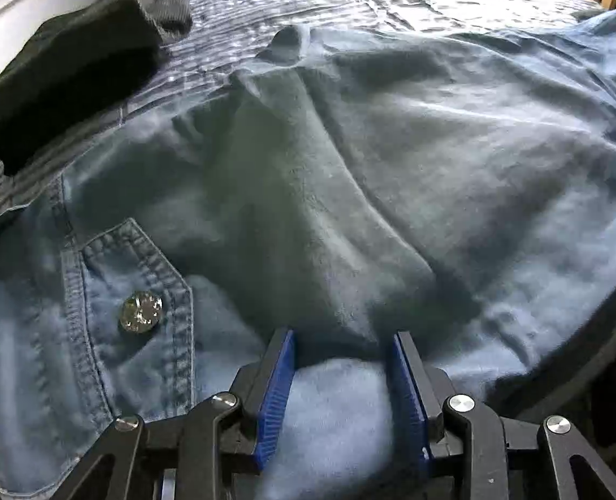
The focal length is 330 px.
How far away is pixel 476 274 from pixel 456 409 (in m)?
0.066

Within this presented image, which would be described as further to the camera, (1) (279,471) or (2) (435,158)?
(2) (435,158)

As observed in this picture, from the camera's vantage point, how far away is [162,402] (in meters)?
0.114

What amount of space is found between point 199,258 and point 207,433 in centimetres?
9.2

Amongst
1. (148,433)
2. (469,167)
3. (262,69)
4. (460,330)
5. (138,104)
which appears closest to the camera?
(148,433)

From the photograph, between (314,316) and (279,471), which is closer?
(279,471)

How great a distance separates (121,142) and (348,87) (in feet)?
0.448

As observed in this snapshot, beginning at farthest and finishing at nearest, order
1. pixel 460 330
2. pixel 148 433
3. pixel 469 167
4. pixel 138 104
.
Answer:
1. pixel 138 104
2. pixel 469 167
3. pixel 460 330
4. pixel 148 433

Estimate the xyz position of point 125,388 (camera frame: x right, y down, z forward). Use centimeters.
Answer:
(-8.0, 5.9, 11.9)

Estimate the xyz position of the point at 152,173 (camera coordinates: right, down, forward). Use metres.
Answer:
(-0.086, -0.041, 0.165)

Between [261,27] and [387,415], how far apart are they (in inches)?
14.57

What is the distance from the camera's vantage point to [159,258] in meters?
0.147

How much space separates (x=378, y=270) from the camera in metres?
0.124

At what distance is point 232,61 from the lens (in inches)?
10.60

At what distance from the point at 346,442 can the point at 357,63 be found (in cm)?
18.5

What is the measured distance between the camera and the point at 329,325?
0.118 meters

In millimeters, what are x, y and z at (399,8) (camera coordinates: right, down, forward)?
(100, -284, 304)

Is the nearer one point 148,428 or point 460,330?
point 148,428

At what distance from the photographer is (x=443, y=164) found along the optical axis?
142mm

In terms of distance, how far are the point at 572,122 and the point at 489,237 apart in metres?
0.118

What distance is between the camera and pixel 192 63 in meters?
0.280

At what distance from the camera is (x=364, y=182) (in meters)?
0.142

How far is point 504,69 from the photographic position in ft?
0.583
